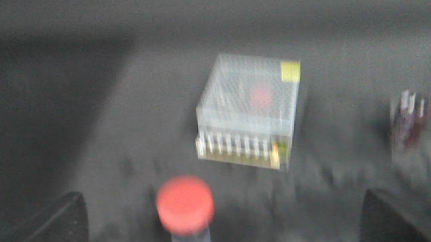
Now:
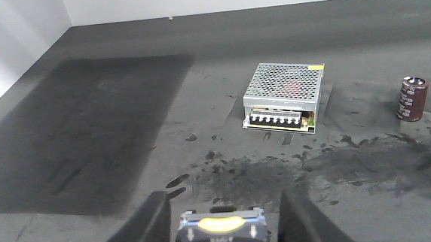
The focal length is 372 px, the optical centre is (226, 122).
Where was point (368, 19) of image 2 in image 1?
[348, 0]
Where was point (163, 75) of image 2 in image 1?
[100, 69]
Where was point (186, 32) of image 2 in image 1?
[133, 7]
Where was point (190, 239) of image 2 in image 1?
moved
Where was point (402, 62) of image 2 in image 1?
[390, 62]
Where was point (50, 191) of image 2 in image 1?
out of view
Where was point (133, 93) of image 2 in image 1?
[58, 95]
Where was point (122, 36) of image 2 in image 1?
[53, 8]
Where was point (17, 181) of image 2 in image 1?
out of view
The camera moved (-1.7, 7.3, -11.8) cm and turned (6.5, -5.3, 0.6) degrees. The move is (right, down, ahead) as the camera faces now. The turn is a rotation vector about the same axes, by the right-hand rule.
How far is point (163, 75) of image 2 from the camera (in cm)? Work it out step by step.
Same point in image 1: (100, 69)
Lens distortion: small
With the camera's turn undone = (100, 69) rotated by (-6.5, 5.3, -0.6) degrees = (138, 113)
Shift in y = 113 − 75 = 38 px
Pixels from centre = 113 − 122 = -9 px
Depth = (focal length × move down − pixels from centre × move ahead) / shift = (372 × 7.3 − (-9) × (-11.8)) / 38 = (2715.6 − 106.2) / 38 = 2609.4 / 38 = 68.7 cm
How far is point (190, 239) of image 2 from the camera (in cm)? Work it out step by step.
Same point in image 1: it moved, so can't triangulate
Depth ≈ 10.4 cm
